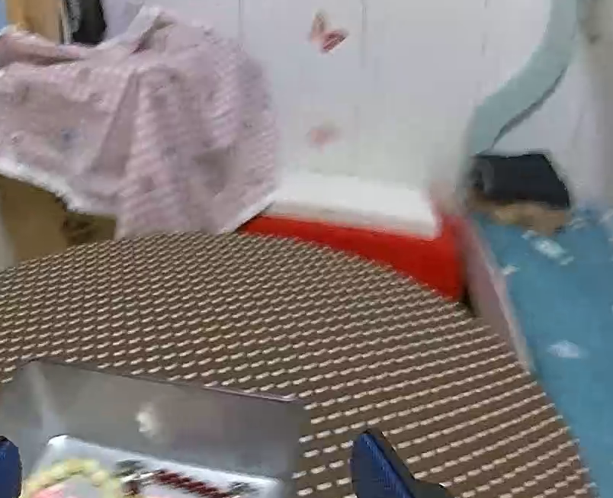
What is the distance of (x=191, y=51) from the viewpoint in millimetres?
1135

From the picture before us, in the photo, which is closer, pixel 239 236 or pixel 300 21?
pixel 239 236

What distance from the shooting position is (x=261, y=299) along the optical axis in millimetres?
398

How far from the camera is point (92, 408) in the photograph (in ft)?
0.727

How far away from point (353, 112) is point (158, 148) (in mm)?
854

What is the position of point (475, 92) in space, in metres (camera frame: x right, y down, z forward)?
(0.596, -0.533, 1.481)

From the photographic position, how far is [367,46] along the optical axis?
1462mm

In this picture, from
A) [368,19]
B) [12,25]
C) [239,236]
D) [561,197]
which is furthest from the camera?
[368,19]

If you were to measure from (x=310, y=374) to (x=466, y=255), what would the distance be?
1.219 meters

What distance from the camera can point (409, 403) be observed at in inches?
12.06

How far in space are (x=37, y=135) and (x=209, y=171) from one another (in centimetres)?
42.5

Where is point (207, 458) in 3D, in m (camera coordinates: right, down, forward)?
(-0.050, 0.112, 0.230)

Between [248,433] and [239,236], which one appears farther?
[239,236]

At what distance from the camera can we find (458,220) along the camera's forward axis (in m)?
1.549

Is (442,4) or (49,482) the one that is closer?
(49,482)

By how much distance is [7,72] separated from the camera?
889 mm

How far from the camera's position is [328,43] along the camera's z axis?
57.89 inches

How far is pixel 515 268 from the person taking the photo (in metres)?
1.138

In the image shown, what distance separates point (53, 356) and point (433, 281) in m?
1.250

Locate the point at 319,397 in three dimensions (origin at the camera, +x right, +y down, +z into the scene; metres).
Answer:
(0.011, 0.097, 0.303)

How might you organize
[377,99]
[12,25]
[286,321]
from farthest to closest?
[377,99] > [12,25] > [286,321]

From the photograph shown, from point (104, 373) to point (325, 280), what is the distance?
25.7 centimetres

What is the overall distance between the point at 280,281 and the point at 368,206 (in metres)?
1.065
